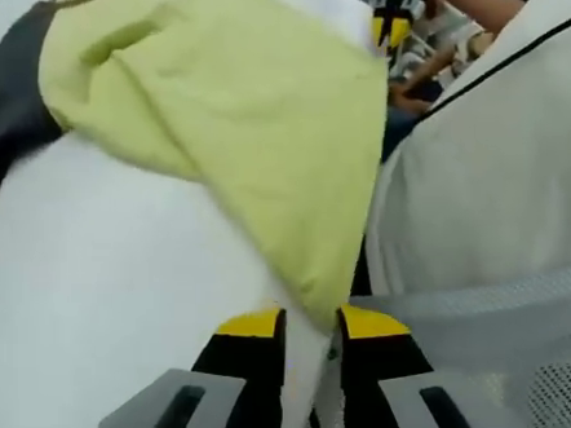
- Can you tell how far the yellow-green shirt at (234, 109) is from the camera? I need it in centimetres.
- 19.4 cm from the camera.
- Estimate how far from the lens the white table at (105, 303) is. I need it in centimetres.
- Approximately 11.2 cm.
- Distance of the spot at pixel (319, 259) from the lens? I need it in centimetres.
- 17.4 cm, roughly.
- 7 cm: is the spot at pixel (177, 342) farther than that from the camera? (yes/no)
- Yes
